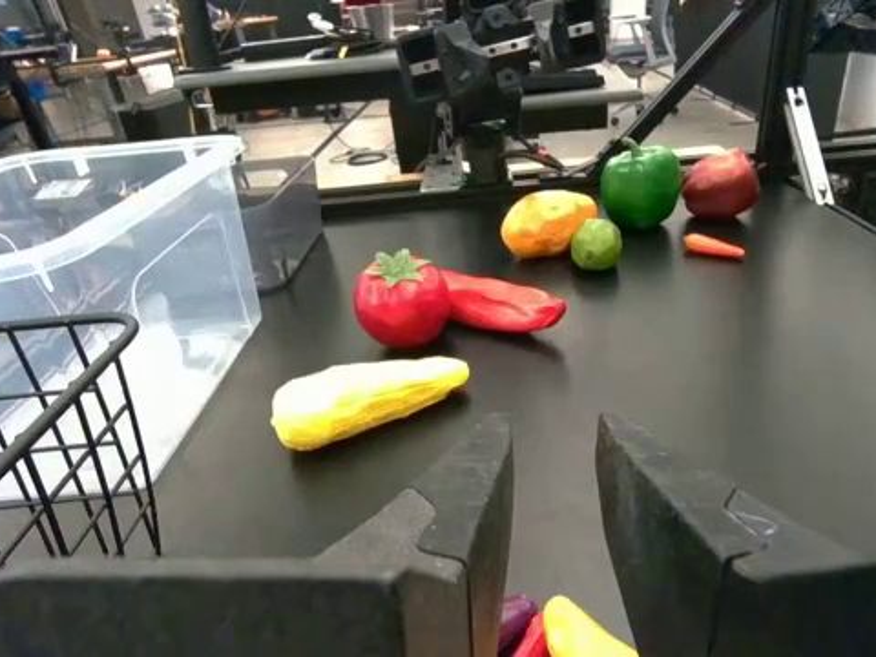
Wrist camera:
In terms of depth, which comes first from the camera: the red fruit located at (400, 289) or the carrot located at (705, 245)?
red fruit
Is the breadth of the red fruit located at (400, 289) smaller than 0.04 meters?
No.
